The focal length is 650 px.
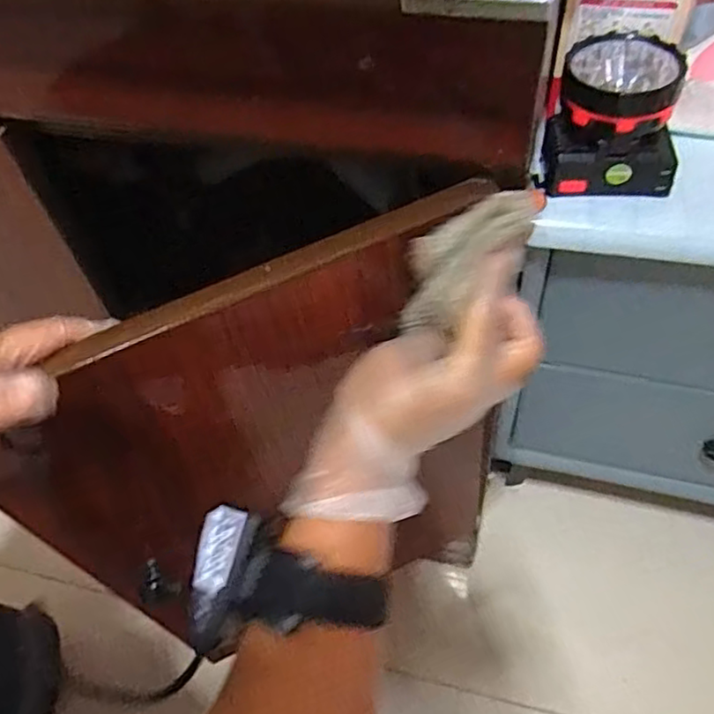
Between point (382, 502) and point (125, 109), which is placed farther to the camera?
point (125, 109)

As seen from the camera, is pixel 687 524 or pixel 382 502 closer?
pixel 382 502

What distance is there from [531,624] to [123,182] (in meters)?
0.666

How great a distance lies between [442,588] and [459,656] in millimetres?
78

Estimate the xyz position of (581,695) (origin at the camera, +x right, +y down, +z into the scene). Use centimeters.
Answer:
(24.2, 36.5, 70.2)

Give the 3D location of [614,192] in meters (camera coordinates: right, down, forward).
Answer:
(0.177, -0.113, 0.446)

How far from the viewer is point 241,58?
303 mm

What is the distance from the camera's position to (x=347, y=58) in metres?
0.290

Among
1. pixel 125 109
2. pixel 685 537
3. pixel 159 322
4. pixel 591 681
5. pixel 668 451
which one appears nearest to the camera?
pixel 159 322

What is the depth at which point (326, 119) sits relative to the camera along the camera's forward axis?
32.2cm

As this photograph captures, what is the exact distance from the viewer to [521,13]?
0.229 meters

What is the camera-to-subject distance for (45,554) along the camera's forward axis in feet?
2.723

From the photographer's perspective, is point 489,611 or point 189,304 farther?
point 489,611

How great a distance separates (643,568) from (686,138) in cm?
51.9

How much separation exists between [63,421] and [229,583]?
11.7 cm

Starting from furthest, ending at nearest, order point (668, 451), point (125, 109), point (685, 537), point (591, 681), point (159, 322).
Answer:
1. point (685, 537)
2. point (591, 681)
3. point (668, 451)
4. point (125, 109)
5. point (159, 322)

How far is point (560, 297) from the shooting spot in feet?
1.661

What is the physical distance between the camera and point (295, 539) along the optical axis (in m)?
0.307

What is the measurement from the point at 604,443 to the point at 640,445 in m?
0.034

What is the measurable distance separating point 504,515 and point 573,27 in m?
0.581

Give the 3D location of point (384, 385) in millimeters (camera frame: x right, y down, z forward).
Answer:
(14, 14, 321)

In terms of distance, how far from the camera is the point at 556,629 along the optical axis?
0.750 meters

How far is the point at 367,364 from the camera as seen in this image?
32.6cm
